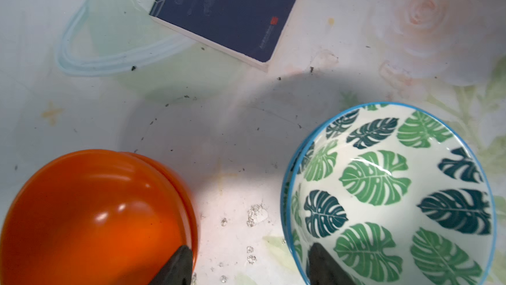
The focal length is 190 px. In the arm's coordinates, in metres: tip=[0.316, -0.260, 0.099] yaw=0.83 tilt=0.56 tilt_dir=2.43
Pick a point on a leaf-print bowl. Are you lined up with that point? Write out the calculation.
Leaf-print bowl: at (398, 197)
Going straight down, the gripper lands at: (253, 199)
Gap right in the image ≈ 0.116 m
Gap up in the image ≈ 0.007 m
Image right, in the arm's axes = (cos(yaw), sin(yaw)) = (cos(0.83), sin(0.83)) = (0.675, 0.738)
Image up, in the arm's axes = (-sin(yaw), cos(yaw)) = (-0.738, 0.675)
Move = gap right × image right + gap up × image up = 0.116 × (0.675, 0.738) + 0.007 × (-0.738, 0.675) = (0.073, 0.090) m
Goal = tip + move = (0.316, -0.260) + (0.073, 0.090) = (0.389, -0.170) m
Distance to move = √(0.073² + 0.090²) = 0.116 m
Lined up (within 0.02 m)? 0.116 ≥ 0.02, so no
